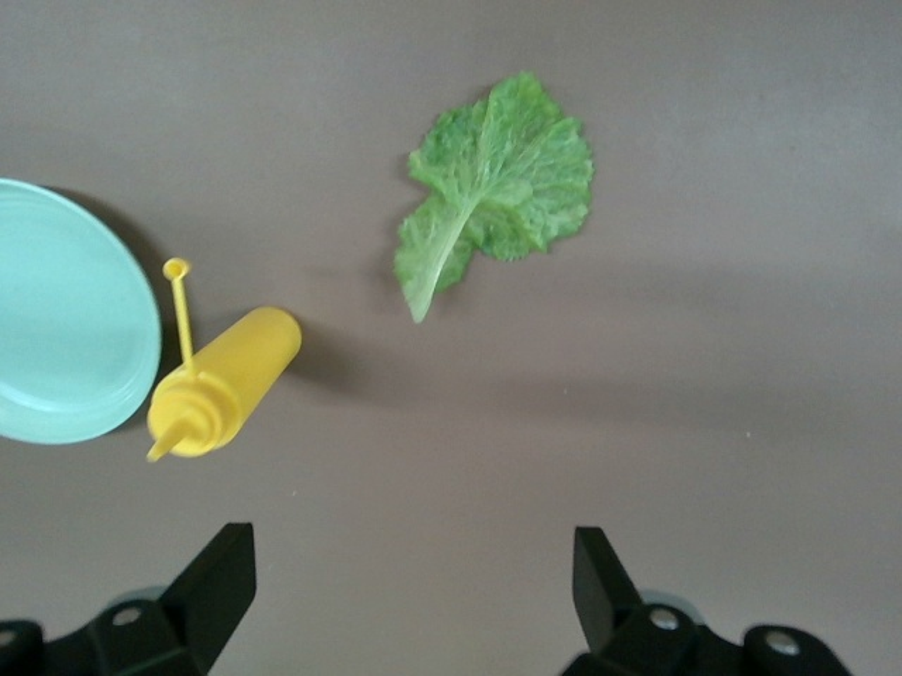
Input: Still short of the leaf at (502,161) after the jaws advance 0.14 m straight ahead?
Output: Yes.
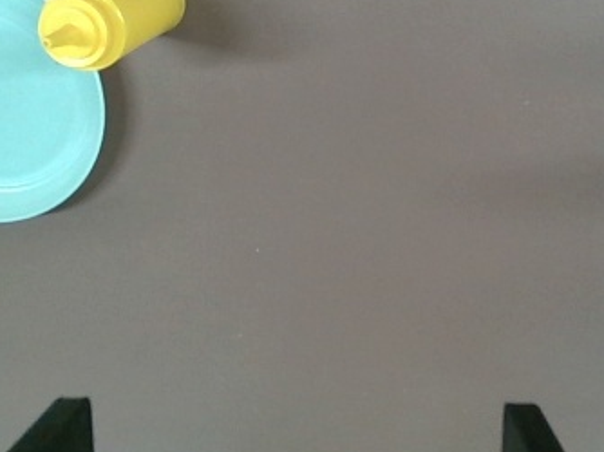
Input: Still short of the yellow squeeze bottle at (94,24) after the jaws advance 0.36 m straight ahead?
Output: No.
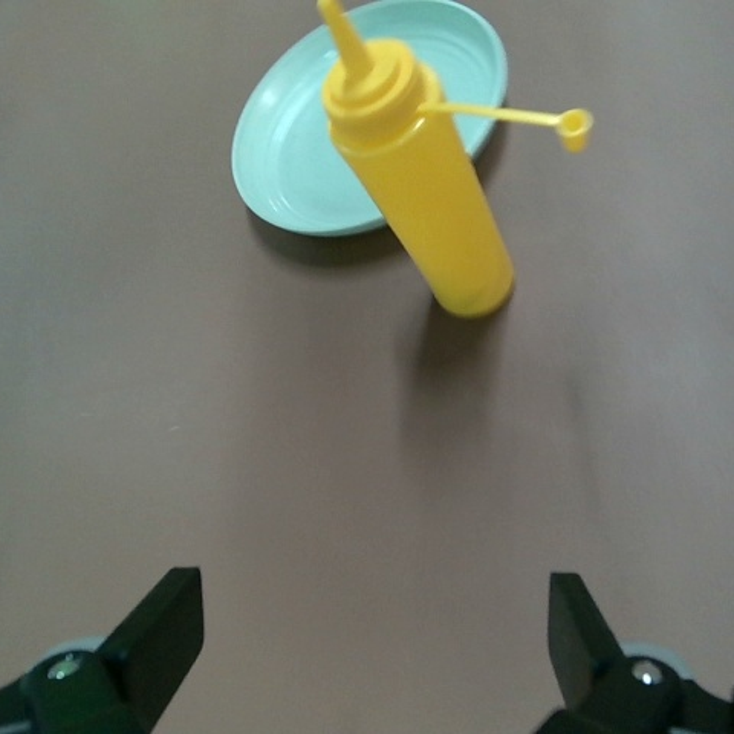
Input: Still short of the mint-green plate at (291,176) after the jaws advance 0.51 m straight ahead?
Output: No.
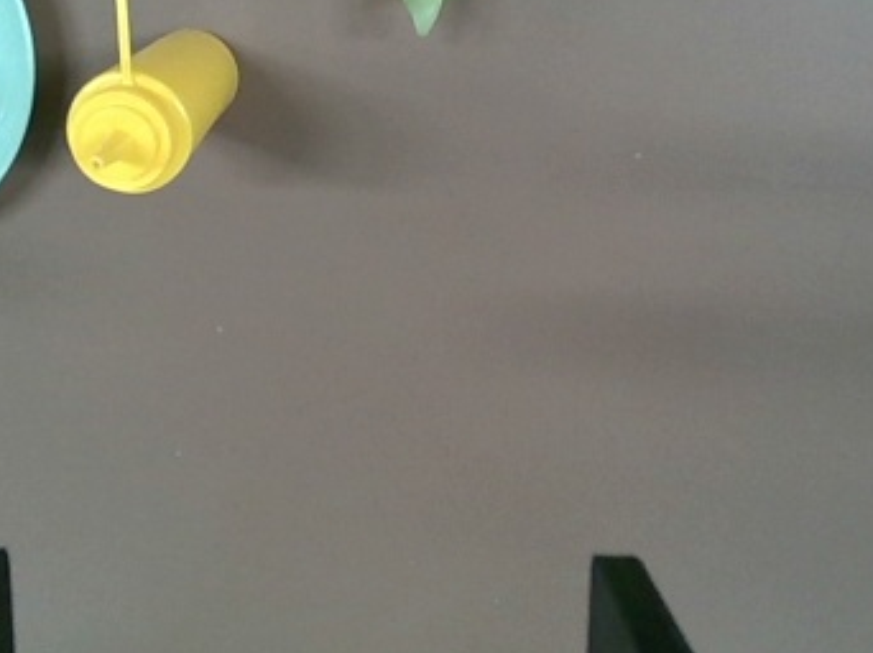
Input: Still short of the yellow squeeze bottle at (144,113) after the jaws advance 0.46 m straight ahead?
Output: No.
